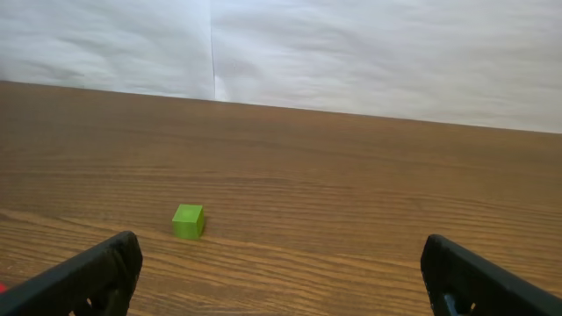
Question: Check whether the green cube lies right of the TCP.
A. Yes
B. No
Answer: B.

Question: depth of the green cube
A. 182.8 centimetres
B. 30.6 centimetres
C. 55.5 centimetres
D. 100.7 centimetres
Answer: B.

